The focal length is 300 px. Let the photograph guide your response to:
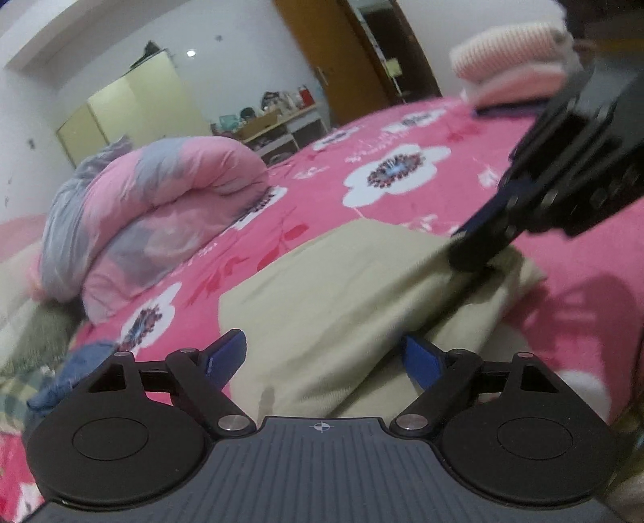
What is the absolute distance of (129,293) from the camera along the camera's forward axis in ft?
2.216

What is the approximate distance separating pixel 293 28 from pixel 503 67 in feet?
7.025

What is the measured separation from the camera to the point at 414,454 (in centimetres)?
5.1

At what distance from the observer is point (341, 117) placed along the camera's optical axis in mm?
2244

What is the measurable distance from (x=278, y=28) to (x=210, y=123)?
42.57 inches

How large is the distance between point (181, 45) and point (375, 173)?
2.508m

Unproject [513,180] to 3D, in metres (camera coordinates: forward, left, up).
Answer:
(0.128, -0.097, 0.043)

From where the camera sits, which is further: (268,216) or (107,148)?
(107,148)

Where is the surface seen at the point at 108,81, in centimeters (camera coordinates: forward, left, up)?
(173.2, 184.6, 158.3)

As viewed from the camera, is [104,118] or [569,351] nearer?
[569,351]

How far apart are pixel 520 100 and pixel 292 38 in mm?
2365

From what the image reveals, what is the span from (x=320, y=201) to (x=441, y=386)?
548 millimetres

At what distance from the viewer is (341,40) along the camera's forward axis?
212.8cm

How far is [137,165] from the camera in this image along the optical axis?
2.130 feet

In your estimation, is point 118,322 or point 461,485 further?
point 118,322

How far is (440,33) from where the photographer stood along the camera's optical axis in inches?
57.38

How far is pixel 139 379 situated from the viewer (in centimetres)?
6.9

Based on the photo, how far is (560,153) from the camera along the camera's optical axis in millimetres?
109

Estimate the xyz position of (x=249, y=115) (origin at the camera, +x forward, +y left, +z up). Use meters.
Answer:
(2.124, 0.580, 1.176)

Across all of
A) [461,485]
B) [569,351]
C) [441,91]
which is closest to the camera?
[461,485]

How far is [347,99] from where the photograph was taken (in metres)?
2.227

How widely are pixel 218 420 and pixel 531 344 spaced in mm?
189

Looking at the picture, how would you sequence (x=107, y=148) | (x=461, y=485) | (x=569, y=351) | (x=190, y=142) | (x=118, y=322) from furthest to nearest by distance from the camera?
(x=107, y=148) > (x=190, y=142) > (x=118, y=322) > (x=569, y=351) > (x=461, y=485)
